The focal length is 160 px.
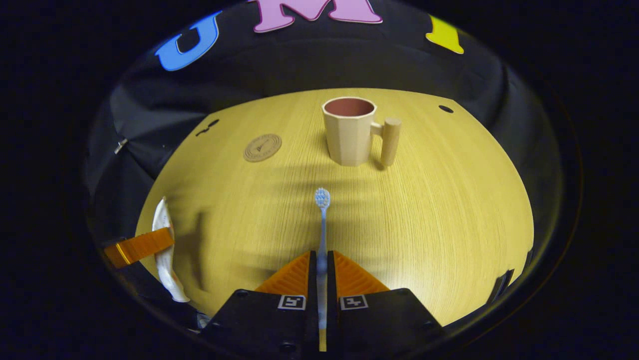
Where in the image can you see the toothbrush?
(322, 225)

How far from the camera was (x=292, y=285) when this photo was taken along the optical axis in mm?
83

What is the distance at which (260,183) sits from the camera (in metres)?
0.265

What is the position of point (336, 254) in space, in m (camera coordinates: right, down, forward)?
(0.015, 0.072, 0.132)

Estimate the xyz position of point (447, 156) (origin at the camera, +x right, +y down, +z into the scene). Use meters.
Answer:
(0.248, -0.062, 0.234)

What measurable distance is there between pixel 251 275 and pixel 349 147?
0.249m

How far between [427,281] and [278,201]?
0.251 meters

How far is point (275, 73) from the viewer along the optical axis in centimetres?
40.0

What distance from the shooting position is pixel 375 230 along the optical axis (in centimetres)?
18.7

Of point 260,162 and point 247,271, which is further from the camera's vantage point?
point 260,162

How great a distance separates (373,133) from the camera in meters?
0.198

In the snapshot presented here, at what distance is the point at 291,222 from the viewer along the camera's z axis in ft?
0.701

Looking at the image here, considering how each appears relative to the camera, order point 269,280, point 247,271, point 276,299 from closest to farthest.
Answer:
point 276,299 < point 269,280 < point 247,271

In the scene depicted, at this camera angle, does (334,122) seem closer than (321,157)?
Yes

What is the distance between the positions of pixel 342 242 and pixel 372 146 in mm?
195

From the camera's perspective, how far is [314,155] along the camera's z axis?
0.285 metres

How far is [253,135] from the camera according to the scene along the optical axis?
36.7cm

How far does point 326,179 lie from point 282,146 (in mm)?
137
